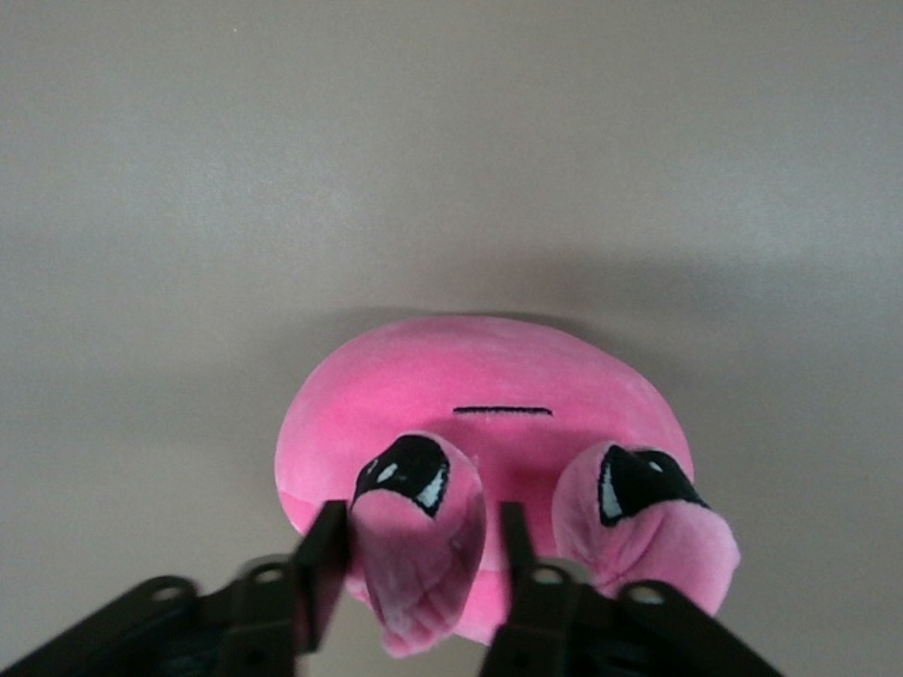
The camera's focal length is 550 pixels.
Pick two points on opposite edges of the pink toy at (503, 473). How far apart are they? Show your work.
Physical size ≈ 17.2 cm
Edge pixels: (282, 504), (687, 448)
Size in the image = √((687 - 282)² + (504 - 448)²) = 409 px
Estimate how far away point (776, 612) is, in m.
0.351
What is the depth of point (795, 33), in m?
0.286
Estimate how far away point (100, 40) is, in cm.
28.3
